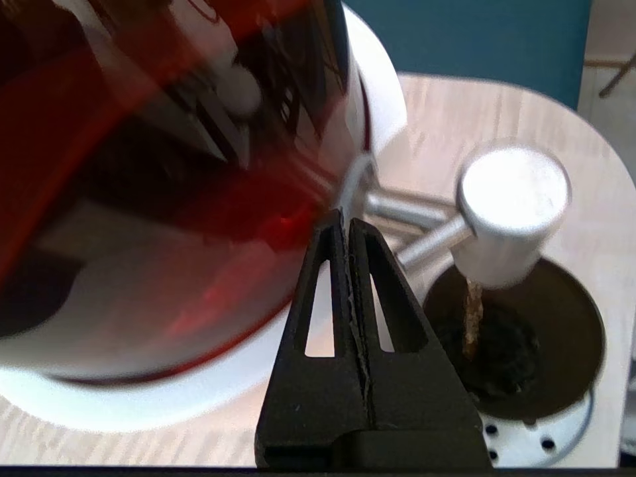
Give me the range from the camera to the dispenser tap at (511,211). [cm] Format: JSON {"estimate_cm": 10.3}
Which has more distance from the camera: the surface at (599,268) or the surface at (493,169)? Format: JSON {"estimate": "surface at (599,268)"}
Along the viewing direction, how far away is the surface at (516,168), in cm? Format: JSON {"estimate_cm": 10.6}
The surface at (491,267) — depth, in cm? Format: JSON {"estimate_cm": 12.4}
Is the camera more than 50 cm away from the surface at (623,144)? Format: JSON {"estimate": true}
Next, the distance between the dispenser tap at (511,211) and the surface at (491,267). [cm] Format: JSON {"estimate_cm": 2.5}
